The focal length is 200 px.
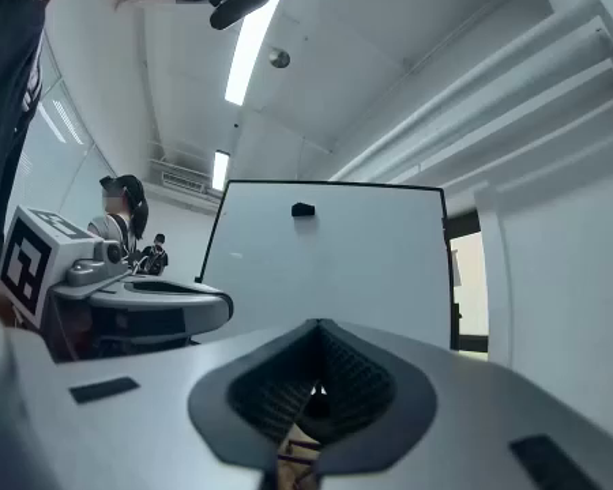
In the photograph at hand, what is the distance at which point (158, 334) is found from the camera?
11.8 cm

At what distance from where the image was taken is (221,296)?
163 mm

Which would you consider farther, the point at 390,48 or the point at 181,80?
the point at 181,80

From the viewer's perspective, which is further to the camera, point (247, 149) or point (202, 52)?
point (247, 149)

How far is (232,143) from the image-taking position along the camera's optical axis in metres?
3.184

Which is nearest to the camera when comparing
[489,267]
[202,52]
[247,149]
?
[489,267]

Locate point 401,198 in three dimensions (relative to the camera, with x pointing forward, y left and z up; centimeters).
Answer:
(97.1, -49.0, 23.7)

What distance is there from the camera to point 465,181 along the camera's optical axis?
3.493 feet

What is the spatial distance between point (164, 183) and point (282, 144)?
9.781 feet

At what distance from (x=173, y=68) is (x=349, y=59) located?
7.598 feet

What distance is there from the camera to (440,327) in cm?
78.2

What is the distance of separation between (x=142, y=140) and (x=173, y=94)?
4.102ft

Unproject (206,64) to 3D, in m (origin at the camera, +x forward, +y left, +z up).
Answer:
(1.830, 1.293, 2.178)

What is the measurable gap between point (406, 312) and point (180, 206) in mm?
4933

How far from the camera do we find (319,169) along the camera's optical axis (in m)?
3.183

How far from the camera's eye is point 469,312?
47.91 inches

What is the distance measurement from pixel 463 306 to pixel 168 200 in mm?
5401

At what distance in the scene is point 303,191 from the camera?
1079 mm

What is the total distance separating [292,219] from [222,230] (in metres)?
0.398

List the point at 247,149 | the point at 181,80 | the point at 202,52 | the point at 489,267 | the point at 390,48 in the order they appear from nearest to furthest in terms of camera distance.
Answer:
the point at 489,267
the point at 390,48
the point at 202,52
the point at 181,80
the point at 247,149

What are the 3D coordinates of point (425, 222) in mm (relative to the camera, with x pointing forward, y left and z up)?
(916, -592, 102)

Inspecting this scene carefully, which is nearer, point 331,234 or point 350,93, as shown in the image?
point 331,234

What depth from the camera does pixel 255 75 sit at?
194.7cm
